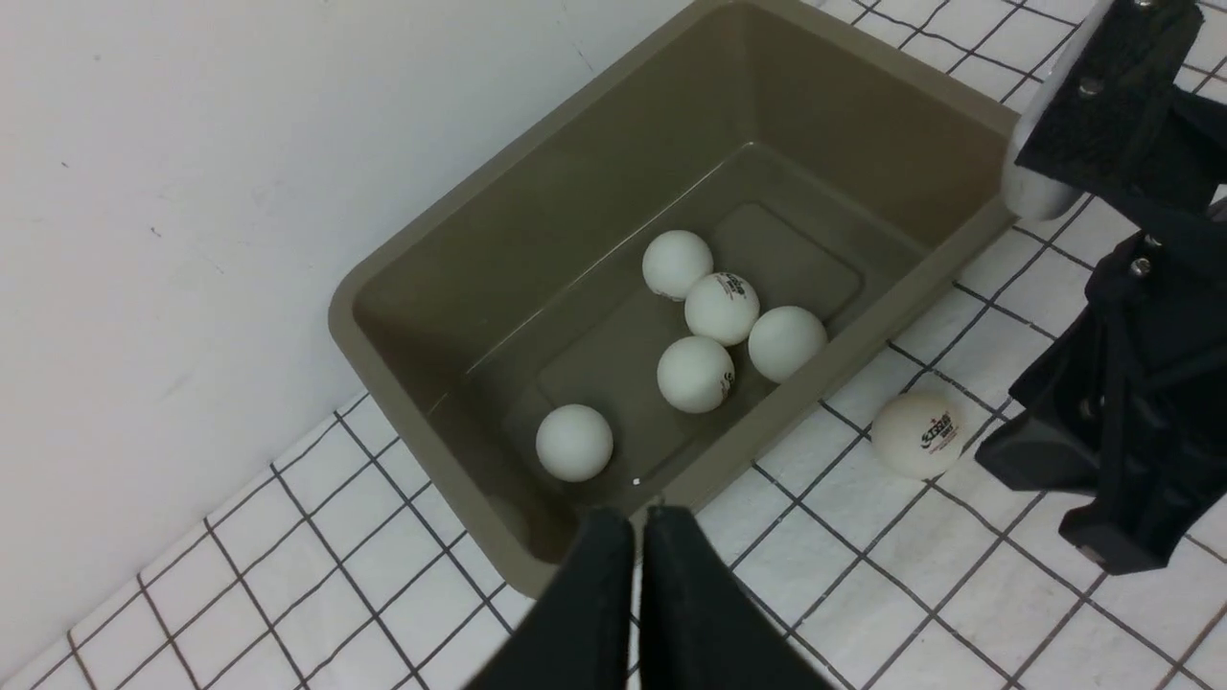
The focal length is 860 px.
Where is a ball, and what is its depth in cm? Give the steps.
Pixel: (572, 432)
Opposite edges: (536, 443), (613, 443)
Size in pixels = 613 − 536 = 77 px
Physical size ≈ 3.9 cm
Distance from the camera = focal length × physical size / size in pixels = 860 × 3.9 / 77 = 43.6 cm
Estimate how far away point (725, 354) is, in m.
0.437
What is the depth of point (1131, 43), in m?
0.226
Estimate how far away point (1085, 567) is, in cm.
37.2
